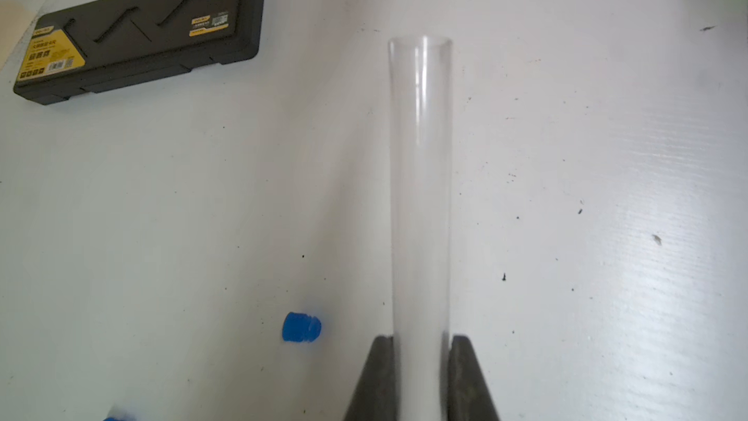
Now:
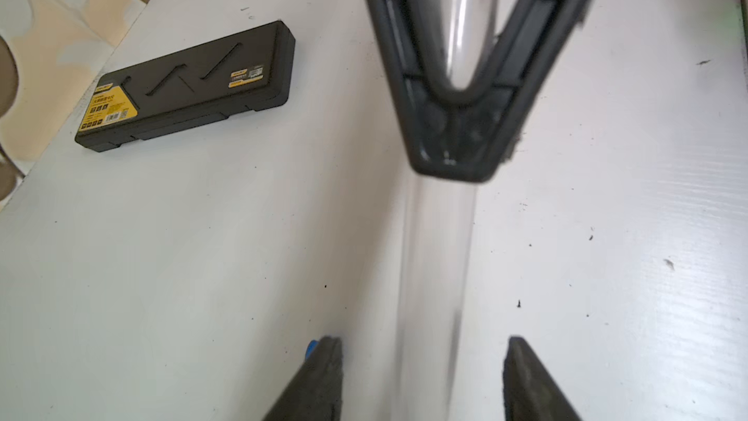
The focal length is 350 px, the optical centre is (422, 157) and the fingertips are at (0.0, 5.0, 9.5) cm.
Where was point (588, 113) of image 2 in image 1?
[583, 79]
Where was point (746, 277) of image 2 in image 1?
[731, 253]
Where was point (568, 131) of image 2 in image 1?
[562, 98]
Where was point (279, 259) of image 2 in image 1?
[253, 227]
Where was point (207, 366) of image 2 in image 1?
[179, 337]
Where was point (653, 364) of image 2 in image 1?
[635, 338]
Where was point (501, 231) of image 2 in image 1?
[487, 203]
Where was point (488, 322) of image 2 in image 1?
[472, 295]
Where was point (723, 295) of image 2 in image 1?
[707, 271]
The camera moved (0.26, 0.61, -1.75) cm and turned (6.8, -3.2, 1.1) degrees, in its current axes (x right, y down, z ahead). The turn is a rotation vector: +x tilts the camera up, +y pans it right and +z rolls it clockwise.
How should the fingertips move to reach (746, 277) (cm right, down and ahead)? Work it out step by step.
Same point in image 1: (731, 253)
Lens distortion: small
Corrected for the turn = (731, 253) rotated by (-6.8, 3.2, -1.1) degrees = (784, 299)
Shift in x = 784 − 746 = 38 px
Pixels from centre = 784 − 422 = 362 px
Depth = (focal length × move right − pixels from centre × move ahead) ÷ shift = (350 × 0.26 − 362 × (-1.75)) ÷ 38 = (91 − (-633.5)) ÷ 38 = 724.5 ÷ 38 = 19.1 cm
Right of the camera ≈ 17.7 cm
Down from the camera ≈ 6.1 cm
From the fingertips = (right, down, depth) − fingertips = (17.7, 6.1, 19.1) − (0.0, 5.0, 9.5) = (17.7, 1.1, 9.6) cm
Between the fingers? no
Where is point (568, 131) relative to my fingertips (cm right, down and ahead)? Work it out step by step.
Same point in image 1: (562, 98)
Lens distortion: small
Corrected for the turn = (562, 98) rotated by (-6.8, 3.2, -1.1) degrees = (582, 136)
Shift in x = 582 − 568 = 14 px
Pixels from centre = 582 − 422 = 160 px
Depth = (focal length × move right − pixels from centre × move ahead) ÷ shift = (350 × 0.26 − 160 × (-1.75)) ÷ 14 = (91 − (-280)) ÷ 14 = 371 ÷ 14 = 26.5 cm
Right of the camera ≈ 11.0 cm
Down from the camera ≈ -1.8 cm
From the fingertips = (right, down, depth) − fingertips = (11.0, -1.8, 26.5) − (0.0, 5.0, 9.5) = (11.0, -6.8, 17.0) cm
Between the fingers? no
